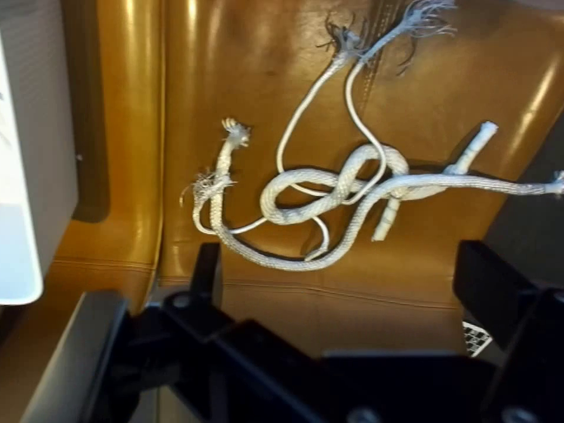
[request] Can you see whether point 496,278 or point 492,30 is farther from the camera?
[reply] That's point 492,30.
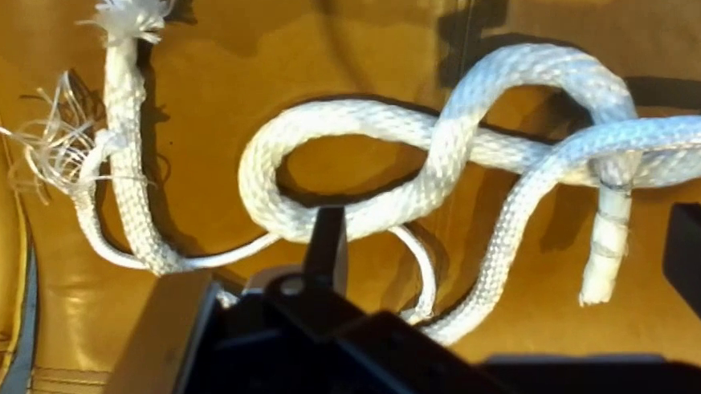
[request] Can you see whether point 372,273 or point 644,221 is farther from the camera?
[reply] That's point 372,273.
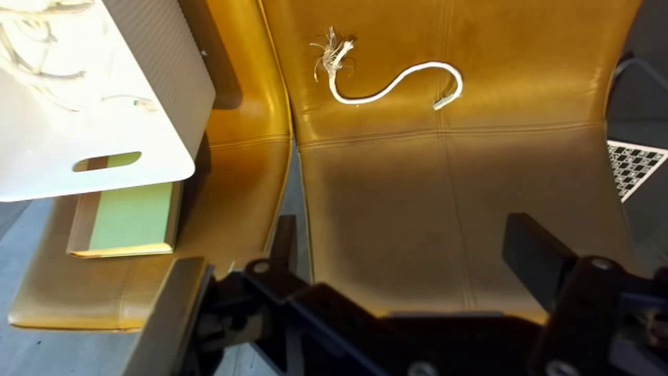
[request] Can you see whether point 580,303 or point 340,85 is farther from the camera?
[reply] That's point 340,85.
